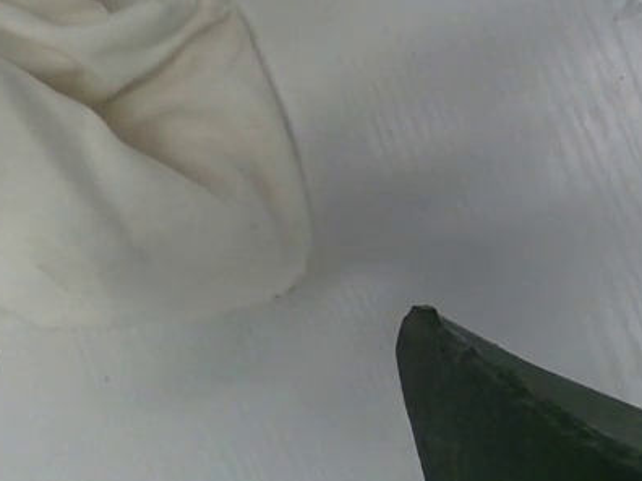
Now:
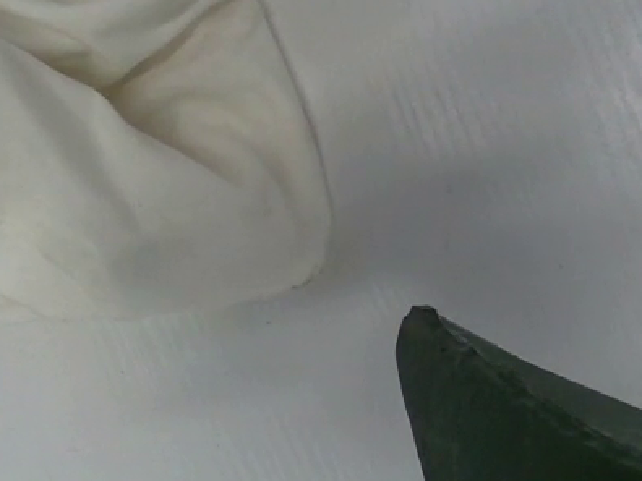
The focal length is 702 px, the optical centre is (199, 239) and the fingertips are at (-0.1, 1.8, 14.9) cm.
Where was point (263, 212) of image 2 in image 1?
[248, 224]
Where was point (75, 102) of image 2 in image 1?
[69, 118]
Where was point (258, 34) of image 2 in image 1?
[244, 56]
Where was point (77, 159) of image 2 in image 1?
[72, 174]
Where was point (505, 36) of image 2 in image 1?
[473, 64]
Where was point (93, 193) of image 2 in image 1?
[86, 205]
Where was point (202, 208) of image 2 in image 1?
[190, 220]
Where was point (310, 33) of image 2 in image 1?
[293, 56]
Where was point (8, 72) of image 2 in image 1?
[6, 88]
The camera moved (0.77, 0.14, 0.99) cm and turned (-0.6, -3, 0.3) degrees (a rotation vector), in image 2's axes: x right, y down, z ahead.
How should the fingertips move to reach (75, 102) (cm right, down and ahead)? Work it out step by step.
In image 1: (69, 118)
Lens distortion: small
With the camera's turn undone = (69, 118) rotated by (0.6, 3, -0.3) degrees = (106, 112)
Parallax in x = 106 − 75 = 31 px
Pixels from centre = 106 − 199 = -93 px
Depth = (focal length × move right − pixels from centre × move ahead) / parallax = (702 × 0.77 − (-93) × 0.99) / 31 = (540.54 − (-92.07)) / 31 = 632.61 / 31 = 20.4 cm
Right of the camera = (x − centre x) × depth / focal length = (75 − 199) × 20.4 / 702 = -3.6 cm
Down from the camera = (y − centre y) × depth / focal length = (102 − 239) × 20.4 / 702 = -4.0 cm
Offset = (right, down, depth) − fingertips = (-3.6, -4.0, 20.4) − (-0.1, 1.8, 14.9) = (-3.5, -5.8, 5.5) cm
Between the fingers? no
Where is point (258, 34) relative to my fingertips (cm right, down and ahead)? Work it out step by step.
In image 1: (244, 56)
Lens distortion: small
With the camera's turn undone = (244, 56) rotated by (0.6, 3, -0.3) degrees = (280, 47)
Parallax in x = 280 − 258 = 22 px
Pixels from centre = 280 − 199 = 81 px
Depth = (focal length × move right − pixels from centre × move ahead) / parallax = (702 × 0.77 − 81 × 0.99) / 22 = (540.54 − 80.19) / 22 = 460.35 / 22 = 20.9 cm
Right of the camera = (x − centre x) × depth / focal length = (258 − 199) × 20.9 / 702 = 1.8 cm
Down from the camera = (y − centre y) × depth / focal length = (34 − 239) × 20.9 / 702 = -6.1 cm
Offset = (right, down, depth) − fingertips = (1.8, -6.1, 20.9) − (-0.1, 1.8, 14.9) = (1.9, -7.9, 6.0) cm
Between the fingers? no
